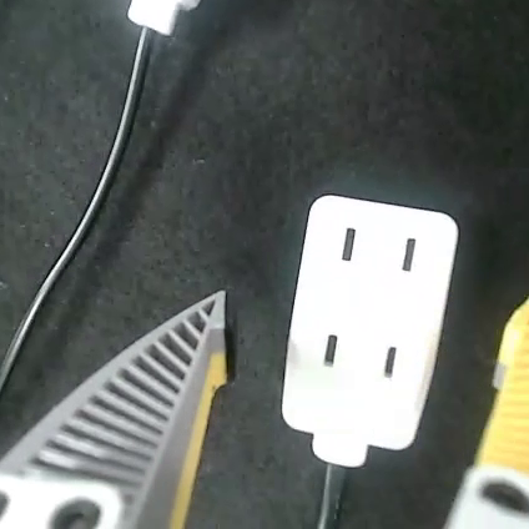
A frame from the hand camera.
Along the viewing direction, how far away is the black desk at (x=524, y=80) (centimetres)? Approximately 12.4 centimetres.
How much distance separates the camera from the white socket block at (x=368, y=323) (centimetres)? Roughly 11.5 centimetres from the viewpoint.
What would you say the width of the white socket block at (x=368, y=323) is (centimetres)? Around 3.0 centimetres across.
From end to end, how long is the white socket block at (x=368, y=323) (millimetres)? It measures roughly 56 millimetres.
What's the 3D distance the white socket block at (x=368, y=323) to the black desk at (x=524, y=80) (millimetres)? Straight line: 63 millimetres.
